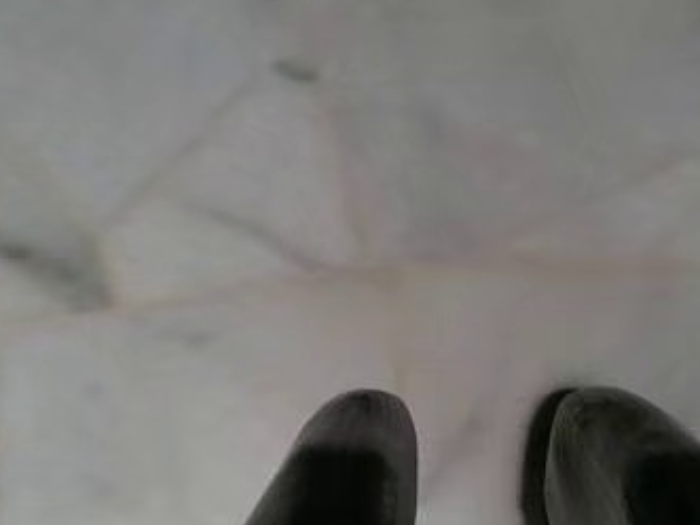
[INFO] the point at 660,462 depth estimate (cm): 6.9
[INFO] the point at 89,242 depth (cm): 71.0
[INFO] camera range to the point at 104,276 (cm): 70.4
